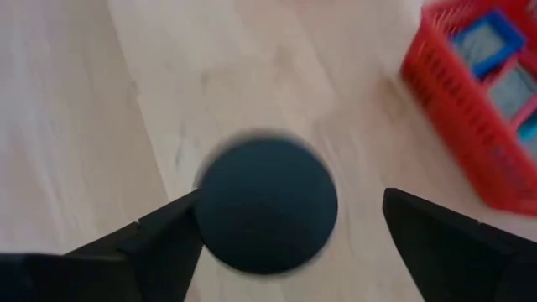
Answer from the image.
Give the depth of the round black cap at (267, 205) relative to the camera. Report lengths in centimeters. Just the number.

9

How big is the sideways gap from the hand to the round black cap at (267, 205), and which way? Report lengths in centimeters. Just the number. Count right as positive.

-1

